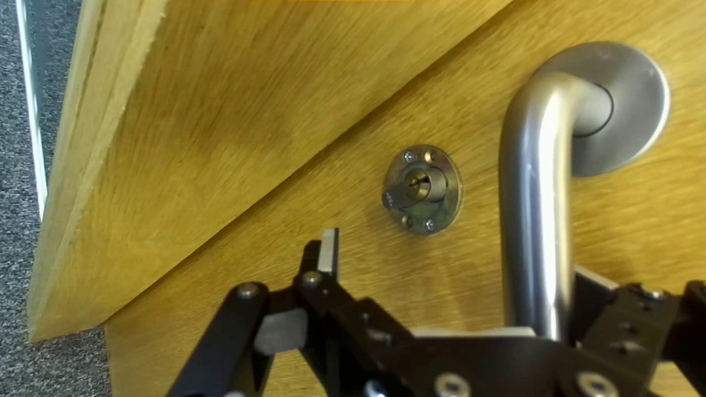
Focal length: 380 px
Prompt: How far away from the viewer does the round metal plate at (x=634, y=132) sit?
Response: 0.128m

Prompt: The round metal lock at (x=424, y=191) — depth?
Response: 0.175m

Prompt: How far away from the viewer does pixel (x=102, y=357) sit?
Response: 0.848m

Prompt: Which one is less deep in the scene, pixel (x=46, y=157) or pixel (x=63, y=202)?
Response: pixel (x=63, y=202)

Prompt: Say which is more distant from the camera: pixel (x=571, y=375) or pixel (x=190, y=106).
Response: pixel (x=190, y=106)

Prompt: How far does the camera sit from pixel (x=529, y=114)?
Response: 0.103m

